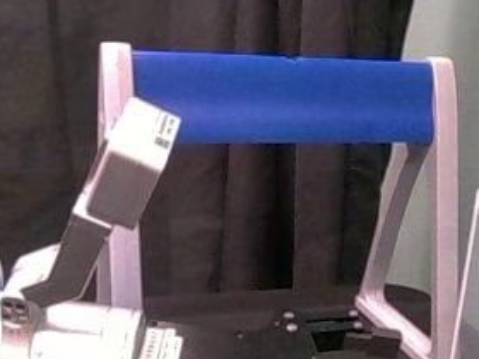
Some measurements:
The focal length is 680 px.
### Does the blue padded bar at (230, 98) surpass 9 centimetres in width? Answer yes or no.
no

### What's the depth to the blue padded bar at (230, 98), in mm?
517 millimetres.

